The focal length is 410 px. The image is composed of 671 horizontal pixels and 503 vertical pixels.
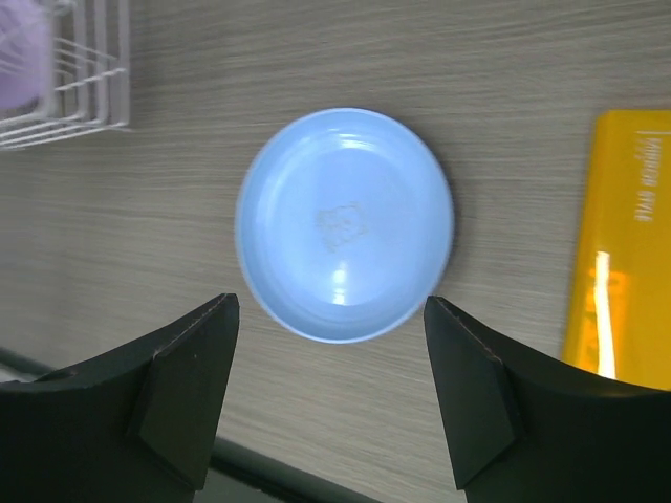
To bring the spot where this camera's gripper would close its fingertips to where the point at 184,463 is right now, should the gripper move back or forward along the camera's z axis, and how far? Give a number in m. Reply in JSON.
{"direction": "back", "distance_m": 0.052}

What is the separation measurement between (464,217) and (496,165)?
4.6cm

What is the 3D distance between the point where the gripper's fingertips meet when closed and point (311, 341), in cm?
24.7

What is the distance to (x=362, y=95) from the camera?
0.361m

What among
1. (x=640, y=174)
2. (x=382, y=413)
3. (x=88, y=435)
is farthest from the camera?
(x=382, y=413)

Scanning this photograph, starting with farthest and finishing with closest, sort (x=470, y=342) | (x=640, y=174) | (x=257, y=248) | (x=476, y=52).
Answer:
(x=257, y=248)
(x=476, y=52)
(x=640, y=174)
(x=470, y=342)

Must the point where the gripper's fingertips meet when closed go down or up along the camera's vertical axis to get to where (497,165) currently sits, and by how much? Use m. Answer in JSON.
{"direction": "up", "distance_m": 0.084}

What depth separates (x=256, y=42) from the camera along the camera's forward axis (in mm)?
411

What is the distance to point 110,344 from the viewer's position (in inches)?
20.26

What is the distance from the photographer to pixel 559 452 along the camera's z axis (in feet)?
0.201

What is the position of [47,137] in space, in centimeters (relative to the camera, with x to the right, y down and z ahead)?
(-39.7, -15.5, 55.7)

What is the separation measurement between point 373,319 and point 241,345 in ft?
0.516

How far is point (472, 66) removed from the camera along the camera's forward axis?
320 millimetres

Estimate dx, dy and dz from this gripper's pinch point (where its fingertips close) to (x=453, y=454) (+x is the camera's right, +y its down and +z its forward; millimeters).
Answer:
(35, 39, -36)

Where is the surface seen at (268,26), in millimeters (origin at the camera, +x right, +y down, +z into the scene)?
(-68, -223, 405)

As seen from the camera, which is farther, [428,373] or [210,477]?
[210,477]

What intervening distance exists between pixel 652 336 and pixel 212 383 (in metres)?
0.275

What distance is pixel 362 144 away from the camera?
35.2 cm

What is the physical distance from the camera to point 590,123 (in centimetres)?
28.6

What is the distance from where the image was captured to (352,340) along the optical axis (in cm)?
33.5

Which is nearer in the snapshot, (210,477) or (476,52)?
(476,52)

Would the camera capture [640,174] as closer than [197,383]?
No

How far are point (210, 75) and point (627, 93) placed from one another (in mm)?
380

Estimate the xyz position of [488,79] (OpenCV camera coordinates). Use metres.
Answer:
(0.117, -0.133, 0.315)

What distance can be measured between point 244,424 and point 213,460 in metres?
0.069

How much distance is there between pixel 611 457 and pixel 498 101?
12.10 inches

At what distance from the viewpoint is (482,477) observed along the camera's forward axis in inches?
3.58
